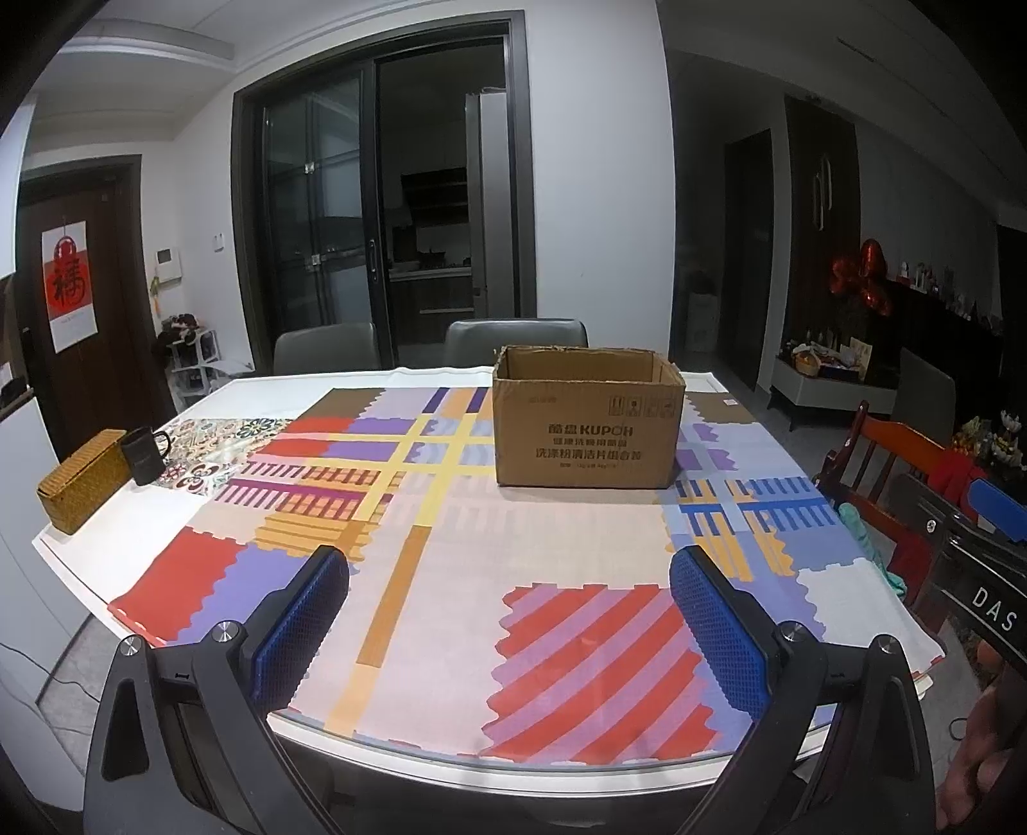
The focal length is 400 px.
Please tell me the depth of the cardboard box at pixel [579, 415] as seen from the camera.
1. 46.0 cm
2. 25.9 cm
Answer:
1
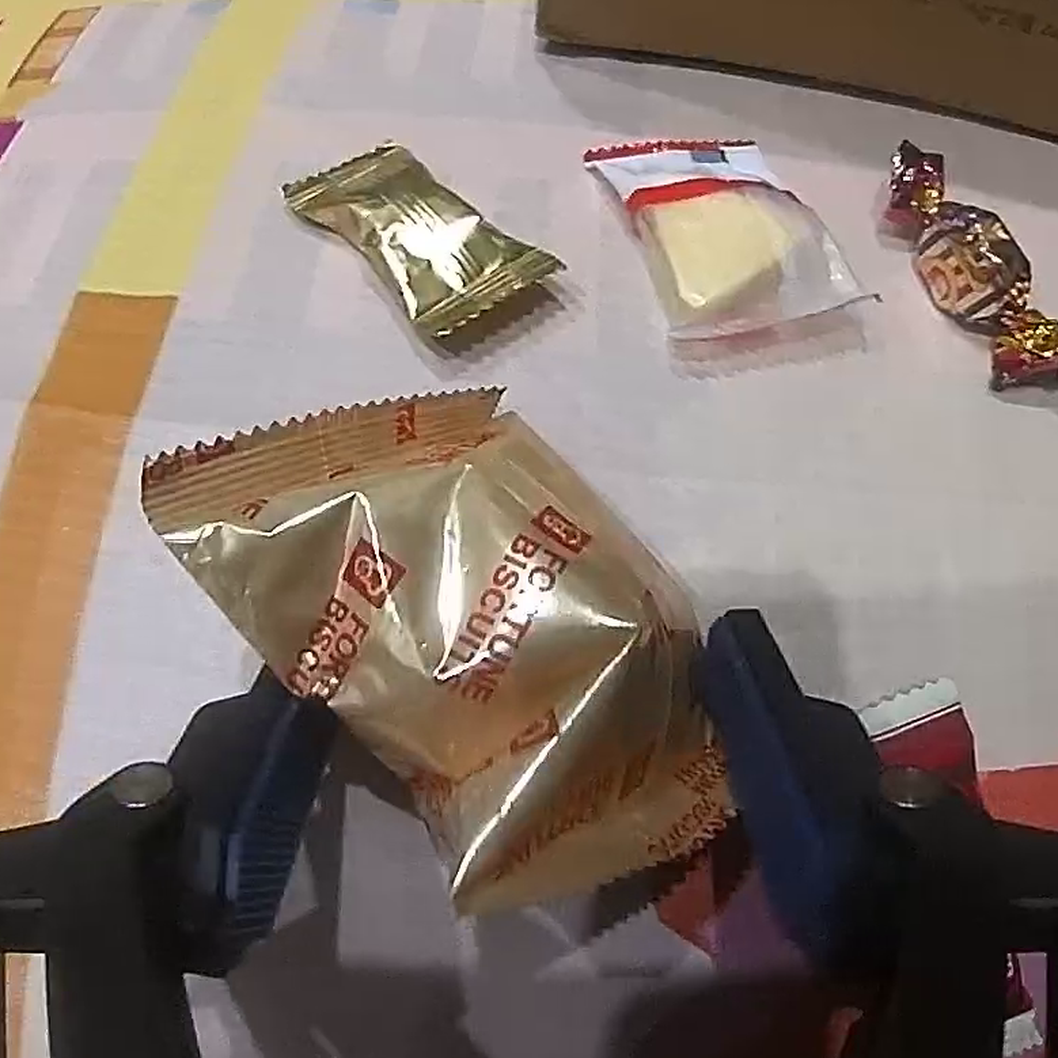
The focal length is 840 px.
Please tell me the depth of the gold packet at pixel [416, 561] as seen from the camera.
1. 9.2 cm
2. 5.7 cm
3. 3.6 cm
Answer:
1
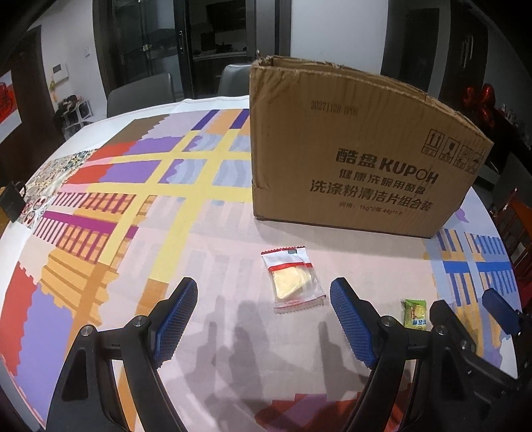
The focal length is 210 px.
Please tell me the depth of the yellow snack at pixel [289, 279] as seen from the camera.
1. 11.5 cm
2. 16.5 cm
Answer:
2
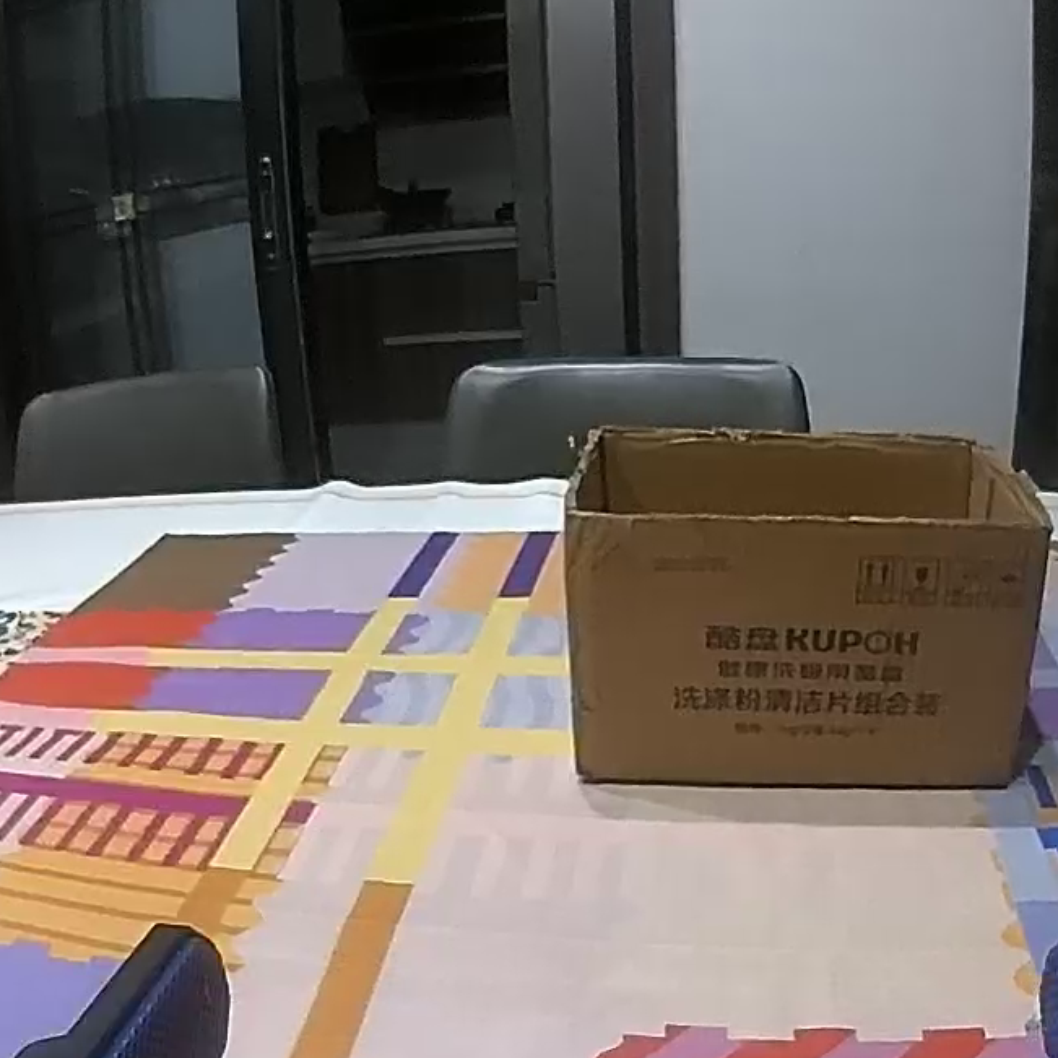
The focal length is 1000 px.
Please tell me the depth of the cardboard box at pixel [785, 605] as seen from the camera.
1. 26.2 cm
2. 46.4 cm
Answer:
2
